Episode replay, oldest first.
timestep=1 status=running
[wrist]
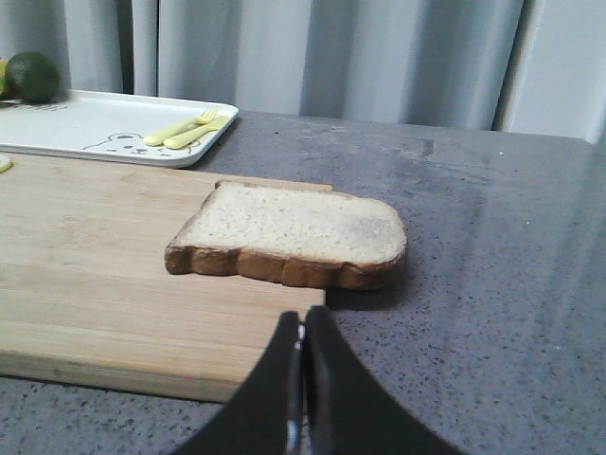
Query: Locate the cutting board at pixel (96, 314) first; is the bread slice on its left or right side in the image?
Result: Right
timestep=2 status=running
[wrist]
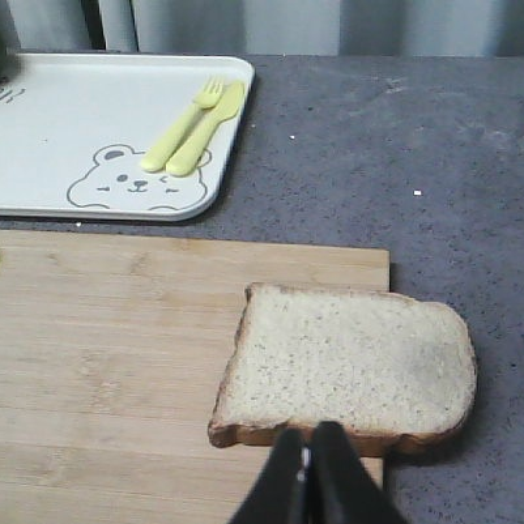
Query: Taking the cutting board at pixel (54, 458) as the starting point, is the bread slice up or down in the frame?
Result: Up
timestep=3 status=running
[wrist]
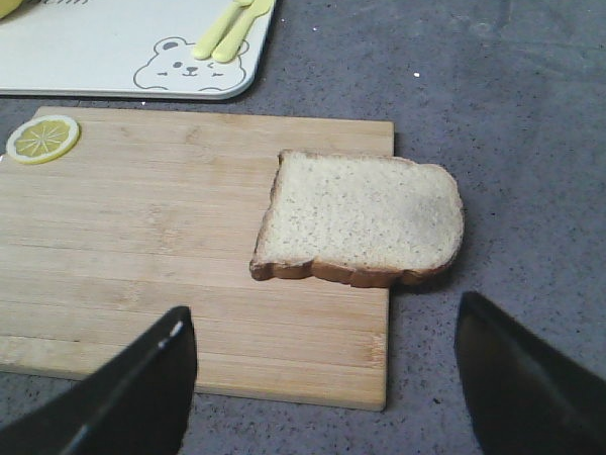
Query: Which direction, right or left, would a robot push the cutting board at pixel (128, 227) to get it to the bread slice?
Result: Right
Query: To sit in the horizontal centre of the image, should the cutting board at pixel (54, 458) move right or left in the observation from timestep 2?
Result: Right
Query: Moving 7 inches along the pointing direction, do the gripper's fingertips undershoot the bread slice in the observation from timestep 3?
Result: Yes
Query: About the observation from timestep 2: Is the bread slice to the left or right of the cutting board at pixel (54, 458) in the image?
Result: Right
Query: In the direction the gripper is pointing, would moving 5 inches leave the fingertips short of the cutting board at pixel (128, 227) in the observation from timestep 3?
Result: Yes
